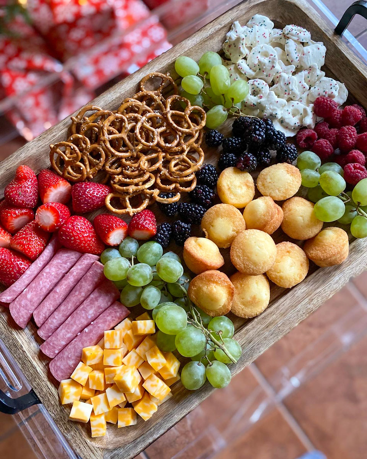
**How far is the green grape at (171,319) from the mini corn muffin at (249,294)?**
About 7.8 cm apart.

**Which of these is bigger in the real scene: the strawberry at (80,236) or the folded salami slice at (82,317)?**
I'd go with the folded salami slice.

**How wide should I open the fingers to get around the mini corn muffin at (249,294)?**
roughly 3.7 cm

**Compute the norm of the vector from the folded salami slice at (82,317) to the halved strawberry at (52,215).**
Estimated: 9.3 cm.

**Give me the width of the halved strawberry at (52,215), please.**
Maybe 3.0 cm.

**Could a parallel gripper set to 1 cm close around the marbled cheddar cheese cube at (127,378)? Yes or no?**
no

